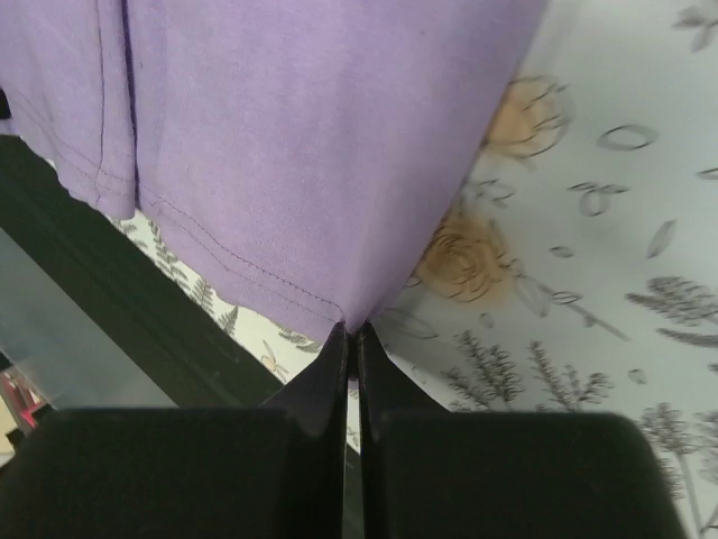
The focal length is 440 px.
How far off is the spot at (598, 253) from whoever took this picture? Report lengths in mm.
96
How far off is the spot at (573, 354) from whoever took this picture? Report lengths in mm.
111
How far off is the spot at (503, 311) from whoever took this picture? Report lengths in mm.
117
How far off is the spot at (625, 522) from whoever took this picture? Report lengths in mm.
29
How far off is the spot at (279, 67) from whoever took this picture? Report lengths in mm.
117
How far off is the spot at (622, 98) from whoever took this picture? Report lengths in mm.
80
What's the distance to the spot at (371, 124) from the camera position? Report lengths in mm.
110
